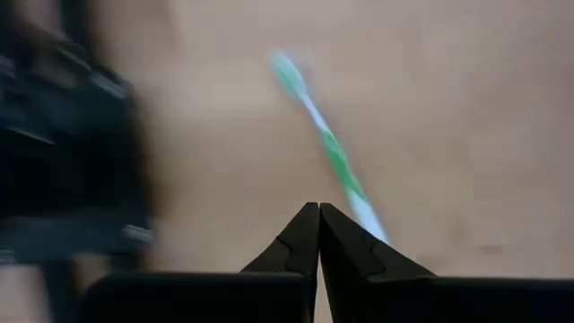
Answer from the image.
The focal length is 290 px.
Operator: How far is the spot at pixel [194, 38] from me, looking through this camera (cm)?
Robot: 23.3 centimeters.
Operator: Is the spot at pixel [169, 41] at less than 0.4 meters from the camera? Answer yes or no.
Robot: yes
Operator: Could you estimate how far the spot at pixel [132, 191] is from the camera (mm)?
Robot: About 225 millimeters from the camera.
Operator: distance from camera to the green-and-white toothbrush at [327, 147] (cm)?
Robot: 24.2 centimeters.
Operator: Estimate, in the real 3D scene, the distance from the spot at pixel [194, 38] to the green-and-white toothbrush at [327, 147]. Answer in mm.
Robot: I get 140 millimeters.
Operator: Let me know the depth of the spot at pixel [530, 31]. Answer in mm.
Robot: About 236 millimeters from the camera.
